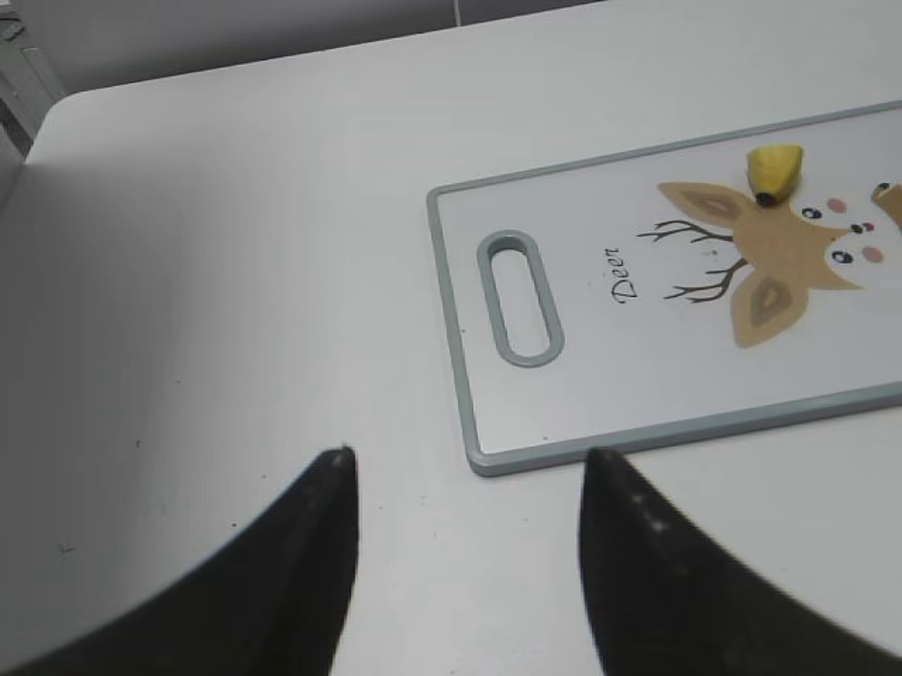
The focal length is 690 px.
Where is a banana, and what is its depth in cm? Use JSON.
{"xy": [775, 165], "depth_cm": 43.3}
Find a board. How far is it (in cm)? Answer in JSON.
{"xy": [699, 313], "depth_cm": 40.1}
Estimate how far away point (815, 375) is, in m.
0.368
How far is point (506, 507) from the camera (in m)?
0.345
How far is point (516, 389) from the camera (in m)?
0.382
